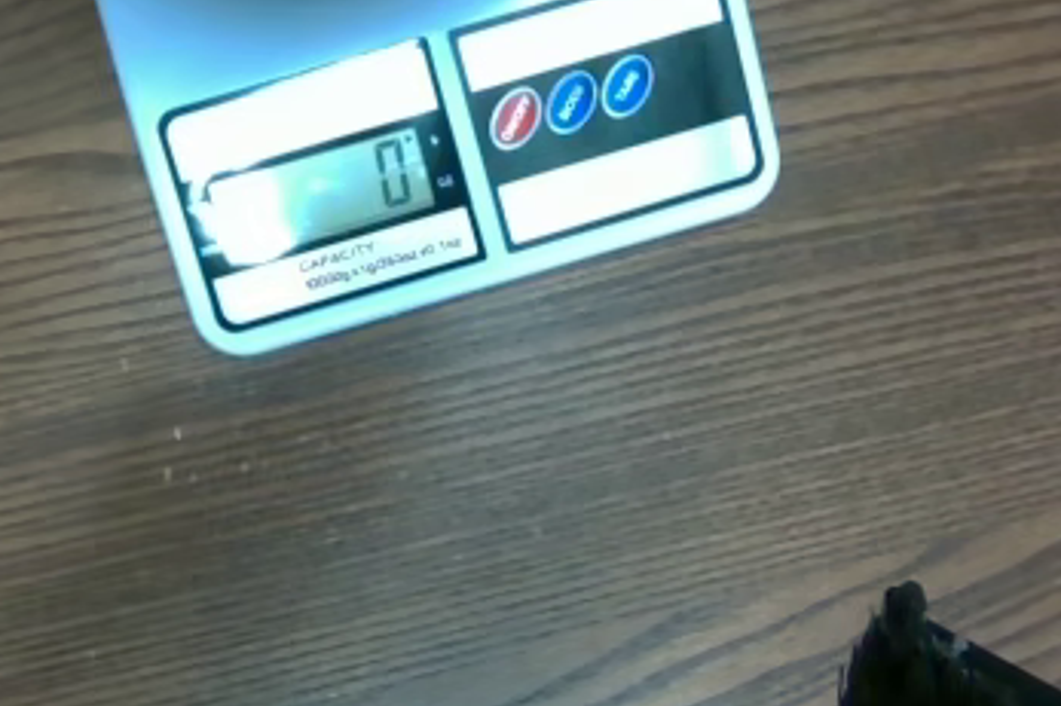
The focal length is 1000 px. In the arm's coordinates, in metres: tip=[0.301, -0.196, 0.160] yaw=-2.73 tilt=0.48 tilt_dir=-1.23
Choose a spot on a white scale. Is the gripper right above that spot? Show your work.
White scale: pixel (426, 132)
Going straight down, the gripper lands at: (363, 454)
Gap right in the image ≈ 0.014 m
Gap up in the image ≈ 0.081 m
Image right, in the arm's axes = (cos(yaw), sin(yaw)) = (cos(-2.73), sin(-2.73)) = (-0.916, -0.400)
Image up, in the arm's axes = (-sin(yaw), cos(yaw)) = (0.400, -0.916)
Move = gap right × image right + gap up × image up = 0.014 × (-0.916, -0.400) + 0.081 × (0.400, -0.916) = (0.020, -0.080) m
Goal = tip + move = (0.301, -0.196) + (0.020, -0.080) = (0.321, -0.276) m
Length of the move = √(0.020² + (-0.080)²) = 0.082 m
Lined up (within 0.02 m)? 0.082 ≥ 0.02, so no
